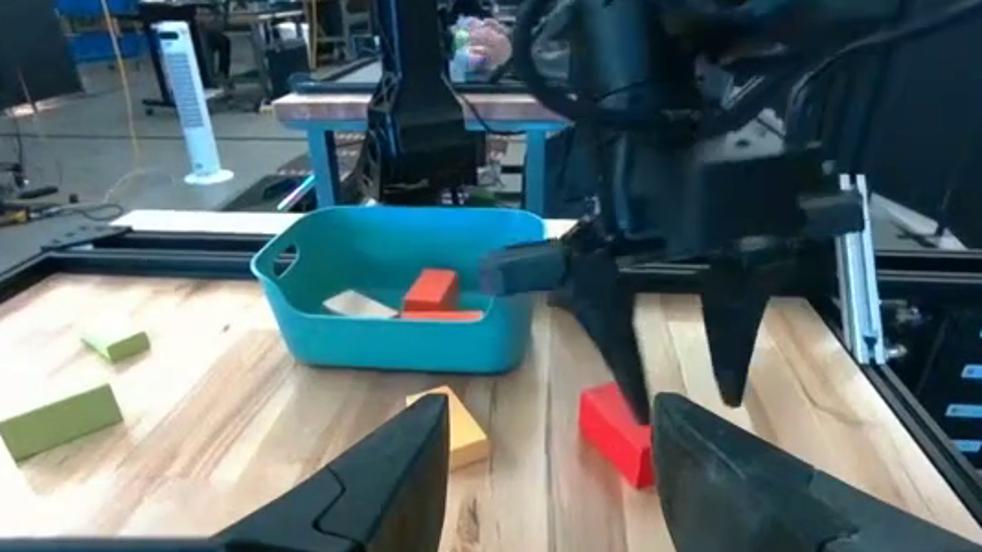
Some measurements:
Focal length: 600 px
- What distance lies between the green block near (87, 413) and the tips of the gripper?
- 15.0 in
- What distance lies between the small red rectangular wooden block near (431, 297) and the tips of the gripper?
- 14.6 in
